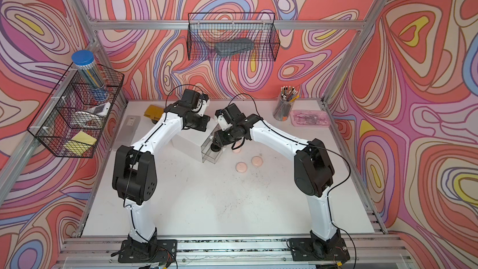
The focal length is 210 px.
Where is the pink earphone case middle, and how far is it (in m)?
(257, 161), 0.956 m
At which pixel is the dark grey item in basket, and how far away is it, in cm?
(238, 45), 89.5 cm
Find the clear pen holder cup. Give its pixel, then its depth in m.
(283, 108), 1.084 m
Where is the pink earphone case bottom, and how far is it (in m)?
(241, 167), 0.942 m
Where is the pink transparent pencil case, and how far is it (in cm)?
(302, 118), 113.6 cm
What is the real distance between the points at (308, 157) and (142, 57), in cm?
89.3
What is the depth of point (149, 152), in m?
0.513
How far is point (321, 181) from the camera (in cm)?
56.9
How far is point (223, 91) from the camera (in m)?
1.224
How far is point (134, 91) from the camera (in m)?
1.216
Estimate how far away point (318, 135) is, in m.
1.095
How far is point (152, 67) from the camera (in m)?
1.100
